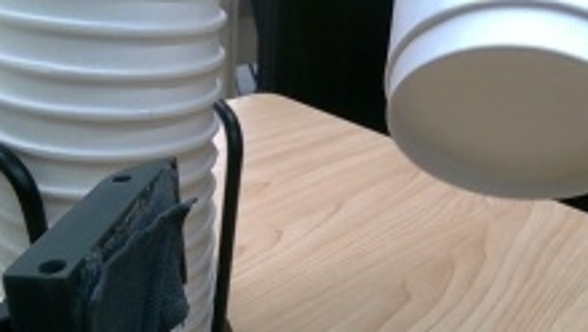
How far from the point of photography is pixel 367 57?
4.966 feet

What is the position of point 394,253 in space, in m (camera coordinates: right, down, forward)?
(0.068, 0.059, 0.388)

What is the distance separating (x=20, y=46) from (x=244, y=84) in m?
1.975

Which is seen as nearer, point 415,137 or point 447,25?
point 447,25

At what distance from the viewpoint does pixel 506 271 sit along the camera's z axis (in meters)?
0.374

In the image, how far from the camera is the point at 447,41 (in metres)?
0.116

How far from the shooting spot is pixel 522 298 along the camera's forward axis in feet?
1.140

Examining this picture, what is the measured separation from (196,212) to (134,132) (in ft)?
0.155

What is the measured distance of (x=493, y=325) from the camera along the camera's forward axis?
0.323 metres

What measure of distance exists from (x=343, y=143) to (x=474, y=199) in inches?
5.85

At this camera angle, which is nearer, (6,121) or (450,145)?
(450,145)

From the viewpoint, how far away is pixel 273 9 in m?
1.643

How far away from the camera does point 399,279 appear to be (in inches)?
14.16

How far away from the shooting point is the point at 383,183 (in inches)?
19.22

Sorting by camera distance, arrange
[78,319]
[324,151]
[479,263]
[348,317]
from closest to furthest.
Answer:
1. [78,319]
2. [348,317]
3. [479,263]
4. [324,151]

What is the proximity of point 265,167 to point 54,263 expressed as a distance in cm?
43.3

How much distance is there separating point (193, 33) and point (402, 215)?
0.918 ft

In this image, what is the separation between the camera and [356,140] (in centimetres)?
57.6

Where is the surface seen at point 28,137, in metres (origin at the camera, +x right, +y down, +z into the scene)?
(-0.085, -0.009, 0.195)

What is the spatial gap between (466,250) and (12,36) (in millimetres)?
312

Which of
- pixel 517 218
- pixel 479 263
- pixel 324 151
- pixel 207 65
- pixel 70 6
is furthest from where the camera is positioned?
pixel 324 151

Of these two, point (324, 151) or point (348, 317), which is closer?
point (348, 317)

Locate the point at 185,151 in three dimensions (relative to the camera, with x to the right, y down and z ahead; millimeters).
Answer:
(-38, -5, 213)
